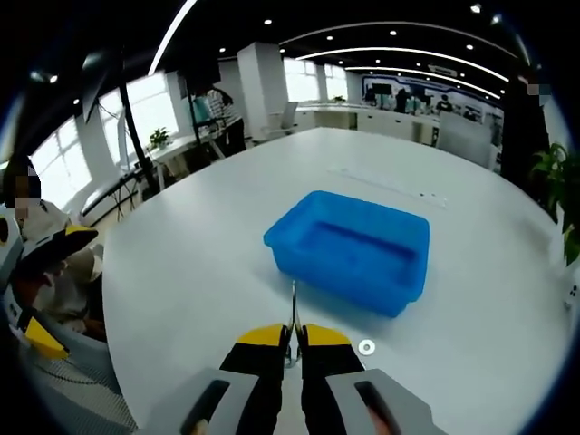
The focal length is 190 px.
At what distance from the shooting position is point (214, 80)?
110.7cm

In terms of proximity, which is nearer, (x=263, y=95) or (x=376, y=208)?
(x=376, y=208)

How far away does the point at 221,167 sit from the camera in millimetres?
609

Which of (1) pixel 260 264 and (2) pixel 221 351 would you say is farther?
(1) pixel 260 264

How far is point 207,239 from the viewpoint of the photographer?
302 millimetres

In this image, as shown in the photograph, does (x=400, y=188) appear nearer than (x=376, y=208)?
No

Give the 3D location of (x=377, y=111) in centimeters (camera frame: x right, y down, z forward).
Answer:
(110.4, -155.3, 195.6)

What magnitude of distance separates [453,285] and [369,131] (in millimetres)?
2595

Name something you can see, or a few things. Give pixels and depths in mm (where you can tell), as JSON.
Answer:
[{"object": "tweezers", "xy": [294, 309]}, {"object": "container", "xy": [349, 245], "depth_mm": 248}]

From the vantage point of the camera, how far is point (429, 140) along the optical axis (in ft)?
9.641

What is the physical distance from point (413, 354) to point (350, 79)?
6.832 meters

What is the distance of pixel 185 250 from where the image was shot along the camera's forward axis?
0.285m

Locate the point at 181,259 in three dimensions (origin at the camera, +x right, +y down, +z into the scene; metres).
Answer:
(-0.178, 0.045, 0.269)

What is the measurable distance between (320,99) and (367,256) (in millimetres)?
6093

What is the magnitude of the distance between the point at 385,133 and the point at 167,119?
3.949 metres

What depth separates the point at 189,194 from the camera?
468 millimetres

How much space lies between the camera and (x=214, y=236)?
11.96 inches

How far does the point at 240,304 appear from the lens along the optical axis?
20.2 centimetres
